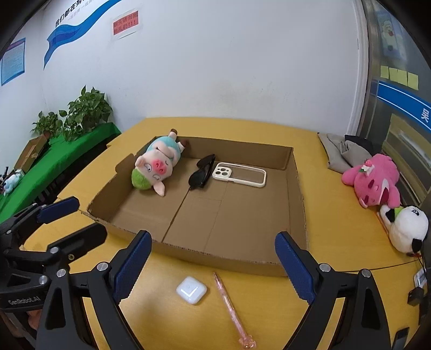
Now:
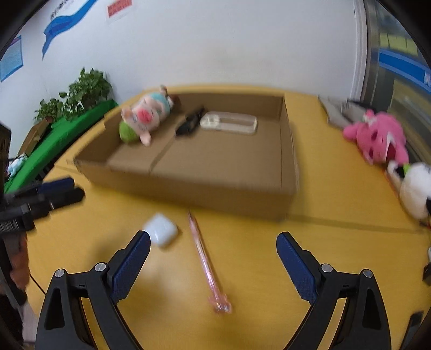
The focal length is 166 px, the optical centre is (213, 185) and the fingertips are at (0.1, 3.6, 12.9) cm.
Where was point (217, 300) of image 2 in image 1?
[245, 339]
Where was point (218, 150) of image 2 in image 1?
[232, 207]
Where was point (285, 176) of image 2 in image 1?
[295, 235]
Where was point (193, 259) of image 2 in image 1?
[222, 311]
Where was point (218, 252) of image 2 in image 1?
[242, 304]
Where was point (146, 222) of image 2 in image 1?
[178, 285]
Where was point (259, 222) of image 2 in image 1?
[273, 279]
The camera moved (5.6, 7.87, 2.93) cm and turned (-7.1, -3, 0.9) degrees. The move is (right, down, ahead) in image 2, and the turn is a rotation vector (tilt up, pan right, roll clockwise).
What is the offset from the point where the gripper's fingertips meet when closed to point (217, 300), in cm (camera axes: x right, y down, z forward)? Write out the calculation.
In image 1: (245, 339)
Lens distortion: too large to triangulate
Depth: about 15.8 cm
Right of the camera: about 0.5 cm
Down from the camera: about 13.3 cm
From the fingertips = (right, down, depth) - fingertips = (0.5, 13.3, 15.8) - (0.1, 3.6, 12.9) = (0.4, 9.7, 2.9) cm
If I closed now, would that point be between the fingertips? no
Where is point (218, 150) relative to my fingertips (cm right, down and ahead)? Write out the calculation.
In image 1: (232, 207)
Lens distortion: small
Corrected for the turn = (232, 207) rotated by (7.1, 3, -0.9) degrees = (241, 186)
Shift in y = 186 - 150 = 36 px
Pixels from centre = 186 - 185 = 1 px
Depth = (focal length * move down - pixels from centre * move ahead) / shift = (166 * 7.87 - 1 * 2.93) / 36 = (1306.42 - 2.93) / 36 = 1303.49 / 36 = 36.2 cm
Right of the camera: about 1.0 cm
Down from the camera: about -7.8 cm
From the fingertips = (right, down, depth) - fingertips = (1.0, -7.8, 36.2) - (0.1, 3.6, 12.9) = (0.9, -11.4, 23.3) cm
If I closed now, would that point be between the fingertips? no
